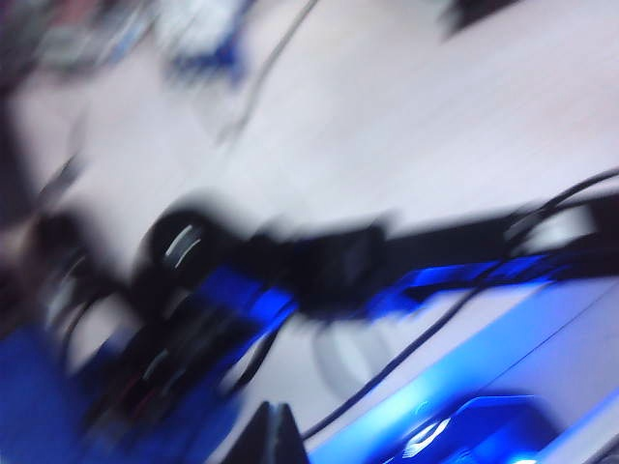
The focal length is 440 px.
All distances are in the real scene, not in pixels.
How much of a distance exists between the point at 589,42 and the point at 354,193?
39.9cm

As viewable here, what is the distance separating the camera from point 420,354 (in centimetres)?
43.4

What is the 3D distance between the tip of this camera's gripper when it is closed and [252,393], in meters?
0.349

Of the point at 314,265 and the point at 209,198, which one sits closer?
the point at 314,265

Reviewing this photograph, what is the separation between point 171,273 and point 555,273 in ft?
0.688

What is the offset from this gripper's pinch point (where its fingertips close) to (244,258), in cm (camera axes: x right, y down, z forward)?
(-3.2, -2.4, 15.1)

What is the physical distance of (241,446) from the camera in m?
0.082

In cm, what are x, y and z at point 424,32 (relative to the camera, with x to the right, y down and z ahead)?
(14.5, -27.5, 60.4)

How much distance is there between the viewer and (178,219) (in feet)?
0.869

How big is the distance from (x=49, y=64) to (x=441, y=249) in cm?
58.4

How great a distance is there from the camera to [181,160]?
0.526 m

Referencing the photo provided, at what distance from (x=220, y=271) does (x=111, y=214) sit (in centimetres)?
31.3

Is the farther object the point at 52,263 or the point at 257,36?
the point at 257,36

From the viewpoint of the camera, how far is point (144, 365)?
0.983 ft

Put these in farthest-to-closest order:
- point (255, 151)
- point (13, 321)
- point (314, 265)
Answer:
1. point (255, 151)
2. point (13, 321)
3. point (314, 265)

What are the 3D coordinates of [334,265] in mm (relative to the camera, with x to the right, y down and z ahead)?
(10, 20, 279)

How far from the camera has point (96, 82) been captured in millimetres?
575

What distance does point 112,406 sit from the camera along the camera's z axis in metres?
0.293

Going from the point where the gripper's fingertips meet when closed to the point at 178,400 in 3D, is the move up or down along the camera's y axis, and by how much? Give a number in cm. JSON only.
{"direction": "down", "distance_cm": 8.1}

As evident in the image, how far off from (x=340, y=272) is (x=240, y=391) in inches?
8.14

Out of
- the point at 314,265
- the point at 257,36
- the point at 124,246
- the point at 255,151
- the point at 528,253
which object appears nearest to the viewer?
the point at 528,253

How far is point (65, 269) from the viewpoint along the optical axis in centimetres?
44.1

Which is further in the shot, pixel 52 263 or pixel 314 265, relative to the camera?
pixel 52 263

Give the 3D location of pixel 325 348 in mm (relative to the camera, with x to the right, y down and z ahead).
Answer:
(8, 115, 436)

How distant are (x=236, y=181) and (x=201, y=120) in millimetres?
100

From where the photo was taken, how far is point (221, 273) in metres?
0.245

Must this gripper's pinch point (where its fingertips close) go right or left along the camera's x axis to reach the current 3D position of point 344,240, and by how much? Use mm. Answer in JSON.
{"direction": "right", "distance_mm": 27}
